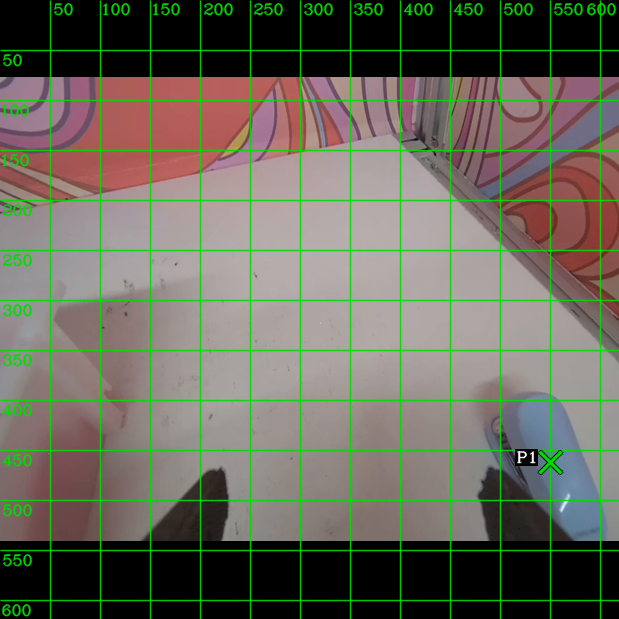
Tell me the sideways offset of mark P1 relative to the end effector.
89 mm right.

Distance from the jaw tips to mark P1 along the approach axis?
42 mm.

